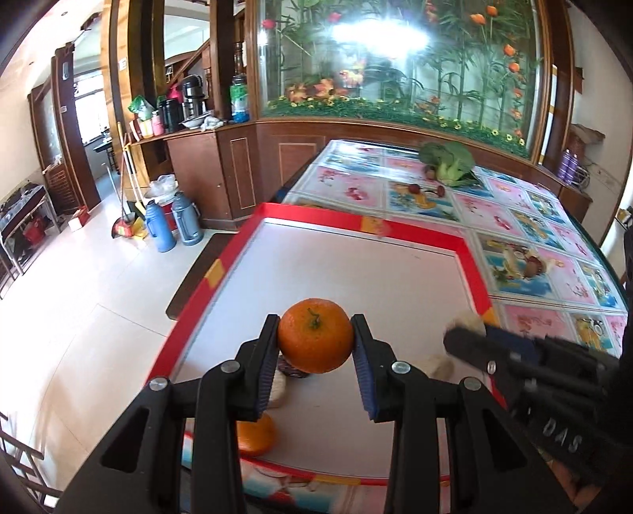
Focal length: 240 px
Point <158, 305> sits 114.8 centimeters from the camera.
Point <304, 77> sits 109.3 centimeters from the camera.
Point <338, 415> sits 14.2 centimeters from the camera.
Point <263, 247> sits 27.1 centimeters from the camera.
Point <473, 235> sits 31.9 centimeters from the camera.
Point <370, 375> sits 7.6 centimeters from the camera.
